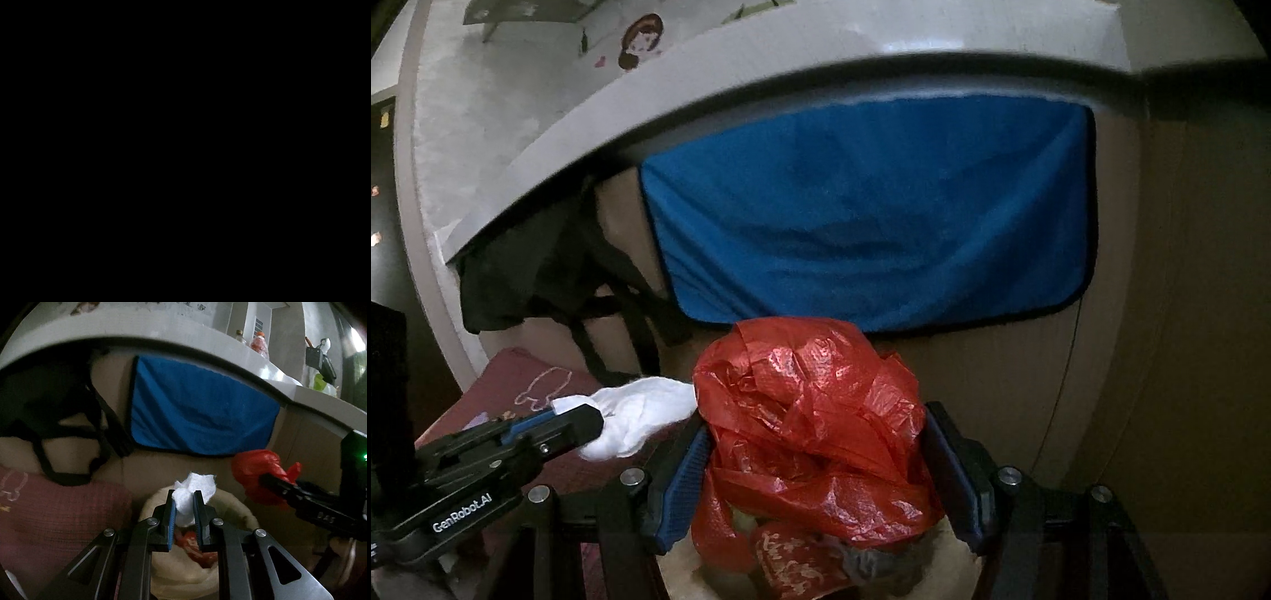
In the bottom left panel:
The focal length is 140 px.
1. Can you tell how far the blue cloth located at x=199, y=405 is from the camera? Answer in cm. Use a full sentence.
The distance between the lens and the blue cloth located at x=199, y=405 is 24.0 cm.
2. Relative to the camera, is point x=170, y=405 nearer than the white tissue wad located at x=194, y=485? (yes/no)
No
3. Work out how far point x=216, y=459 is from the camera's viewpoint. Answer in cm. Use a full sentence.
Point x=216, y=459 is at a depth of 32.6 cm.
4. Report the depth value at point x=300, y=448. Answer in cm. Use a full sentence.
Point x=300, y=448 is at a depth of 28.6 cm.
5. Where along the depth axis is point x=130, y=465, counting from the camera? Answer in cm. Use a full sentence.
Point x=130, y=465 is at a depth of 27.2 cm.
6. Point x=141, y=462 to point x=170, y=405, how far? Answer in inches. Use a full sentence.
Between point x=141, y=462 and point x=170, y=405, the distance is 5.0 in.
